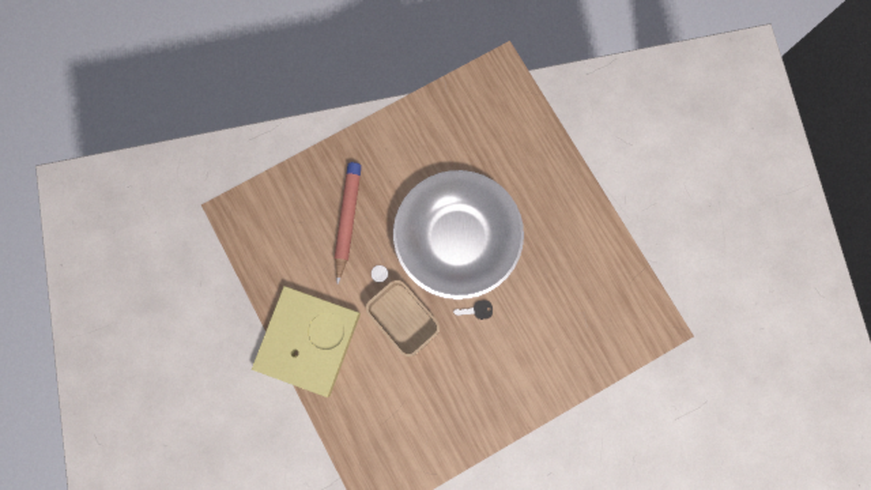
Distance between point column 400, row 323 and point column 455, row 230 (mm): 119
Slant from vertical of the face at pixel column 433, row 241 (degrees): 90
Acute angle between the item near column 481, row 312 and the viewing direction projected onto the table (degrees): 88
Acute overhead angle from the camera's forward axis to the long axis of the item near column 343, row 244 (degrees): 9
